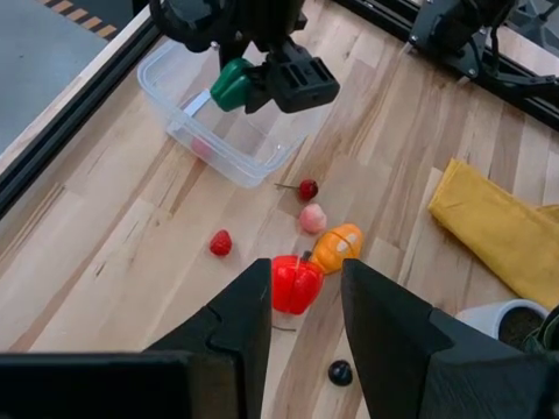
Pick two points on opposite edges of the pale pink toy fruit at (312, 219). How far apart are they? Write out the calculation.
Actual span ~ 3.3 cm
Edges: (304, 207), (320, 231)
Apparent span = sqrt((320 - 304)**2 + (231 - 207)**2) = 29 px
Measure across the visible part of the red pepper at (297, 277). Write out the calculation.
Actual span ~ 5.7 cm
Edges: (297, 256), (297, 313)
Apparent span = 313 - 256 = 57 px
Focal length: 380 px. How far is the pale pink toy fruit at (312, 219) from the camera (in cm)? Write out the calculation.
Depth = focal length * actual span / apparent span = 380 * 3.3 / 29 = 43.2 cm
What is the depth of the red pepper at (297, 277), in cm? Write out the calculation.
Depth = focal length * actual span / apparent span = 380 * 5.7 / 57 = 38.0 cm
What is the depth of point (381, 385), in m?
0.077
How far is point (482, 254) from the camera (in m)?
0.480
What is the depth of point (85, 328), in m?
0.346
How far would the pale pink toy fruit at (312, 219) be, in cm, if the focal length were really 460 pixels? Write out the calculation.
Depth = focal length * actual span / apparent span = 460 * 3.3 / 29 = 52.3 cm
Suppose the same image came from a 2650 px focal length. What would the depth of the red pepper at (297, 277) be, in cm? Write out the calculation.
Depth = focal length * actual span / apparent span = 2650 * 5.7 / 57 = 265.0 cm
